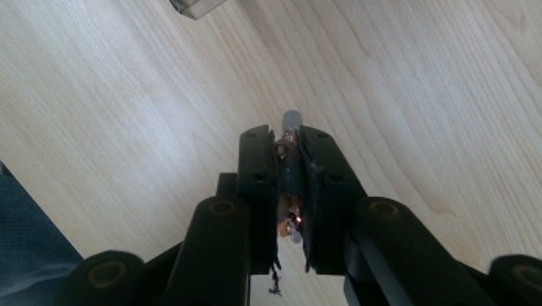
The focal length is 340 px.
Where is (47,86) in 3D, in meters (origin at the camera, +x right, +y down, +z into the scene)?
(-0.151, -0.045, 0.217)

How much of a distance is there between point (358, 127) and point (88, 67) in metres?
0.19

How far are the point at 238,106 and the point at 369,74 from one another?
0.09 metres

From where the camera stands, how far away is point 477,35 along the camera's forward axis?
22.9 centimetres

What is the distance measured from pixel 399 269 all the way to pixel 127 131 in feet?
0.70

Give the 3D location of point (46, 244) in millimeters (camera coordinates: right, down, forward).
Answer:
(-208, 85, 303)

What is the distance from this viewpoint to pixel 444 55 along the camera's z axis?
0.23 metres

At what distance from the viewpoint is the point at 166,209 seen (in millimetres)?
248

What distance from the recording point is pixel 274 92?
0.23 metres

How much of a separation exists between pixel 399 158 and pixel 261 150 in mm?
183

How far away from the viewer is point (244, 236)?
6.6 cm

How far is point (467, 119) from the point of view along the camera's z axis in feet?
0.81

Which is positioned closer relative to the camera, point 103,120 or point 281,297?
point 103,120

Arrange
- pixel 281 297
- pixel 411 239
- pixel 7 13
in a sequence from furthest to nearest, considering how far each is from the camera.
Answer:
pixel 281 297 > pixel 7 13 > pixel 411 239

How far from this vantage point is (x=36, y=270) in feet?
1.04

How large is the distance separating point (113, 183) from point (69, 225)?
4.9 centimetres

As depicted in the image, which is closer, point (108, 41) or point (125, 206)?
point (108, 41)

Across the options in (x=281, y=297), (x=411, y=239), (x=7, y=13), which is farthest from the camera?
(x=281, y=297)

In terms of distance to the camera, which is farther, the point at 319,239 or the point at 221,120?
the point at 221,120

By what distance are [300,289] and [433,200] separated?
0.12m

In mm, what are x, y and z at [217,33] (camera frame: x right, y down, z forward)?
(-35, -78, 217)

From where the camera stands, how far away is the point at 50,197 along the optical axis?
0.24 m

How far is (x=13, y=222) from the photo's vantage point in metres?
0.28
